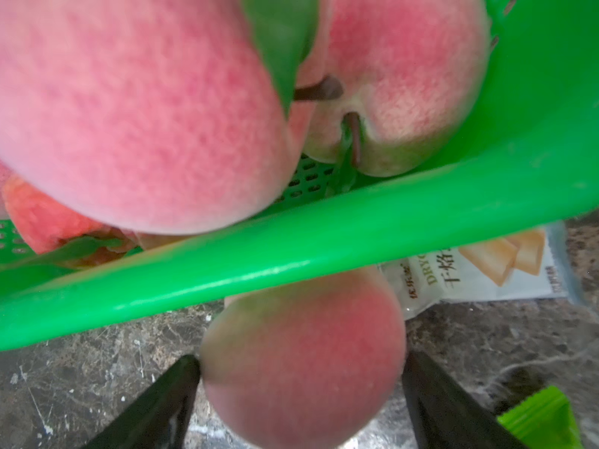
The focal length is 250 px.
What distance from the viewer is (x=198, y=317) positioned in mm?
170

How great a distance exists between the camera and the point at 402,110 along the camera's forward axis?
0.085 m

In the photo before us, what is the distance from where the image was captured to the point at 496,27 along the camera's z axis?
0.293 ft

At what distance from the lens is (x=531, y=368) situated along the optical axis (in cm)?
11.4

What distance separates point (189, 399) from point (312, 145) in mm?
102

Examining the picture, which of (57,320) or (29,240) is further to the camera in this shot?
(29,240)

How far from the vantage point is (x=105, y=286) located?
0.066 m

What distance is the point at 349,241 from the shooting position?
0.160 ft

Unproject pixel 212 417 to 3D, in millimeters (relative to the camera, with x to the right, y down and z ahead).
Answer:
(-54, 111, 157)

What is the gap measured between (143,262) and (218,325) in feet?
0.106

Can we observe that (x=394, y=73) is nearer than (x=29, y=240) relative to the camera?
Yes

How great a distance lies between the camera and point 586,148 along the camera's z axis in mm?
41

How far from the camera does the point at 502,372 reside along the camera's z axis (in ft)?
0.384

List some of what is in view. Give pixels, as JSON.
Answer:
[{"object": "pink peach", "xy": [303, 388]}]

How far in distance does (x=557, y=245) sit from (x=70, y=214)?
0.223 m

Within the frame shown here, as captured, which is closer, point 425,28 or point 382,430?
point 425,28

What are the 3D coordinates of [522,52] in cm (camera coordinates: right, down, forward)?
(6.9, -5.0, 7.7)
